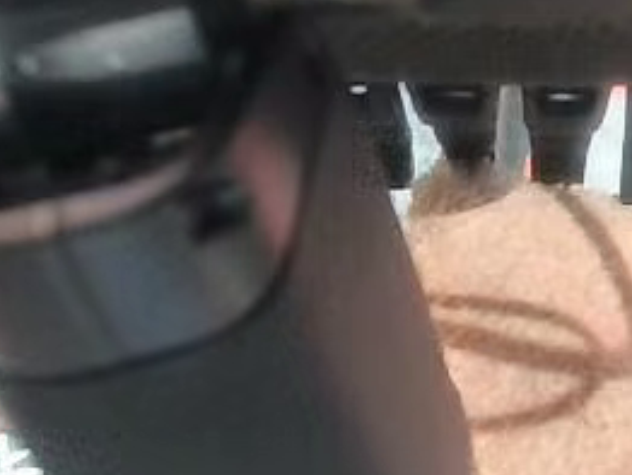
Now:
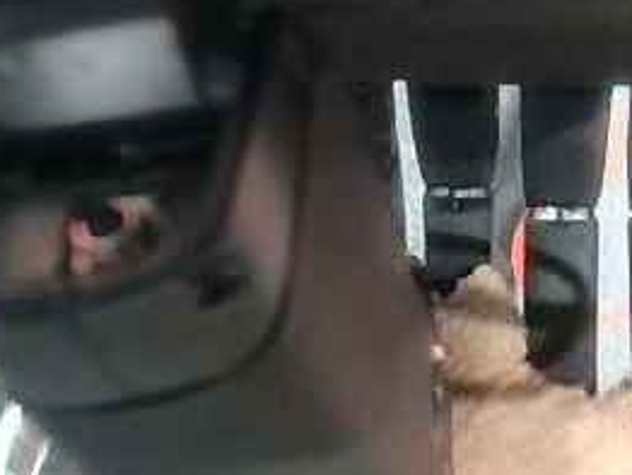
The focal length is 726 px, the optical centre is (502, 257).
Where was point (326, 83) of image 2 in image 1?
on the gripper
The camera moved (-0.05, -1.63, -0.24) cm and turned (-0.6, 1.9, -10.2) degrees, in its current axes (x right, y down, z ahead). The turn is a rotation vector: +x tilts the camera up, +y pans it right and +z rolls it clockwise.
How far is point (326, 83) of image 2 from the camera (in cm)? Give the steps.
Match in image 1: it moves with the camera, so can't triangulate
Estimated depth ≈ 7.0 cm
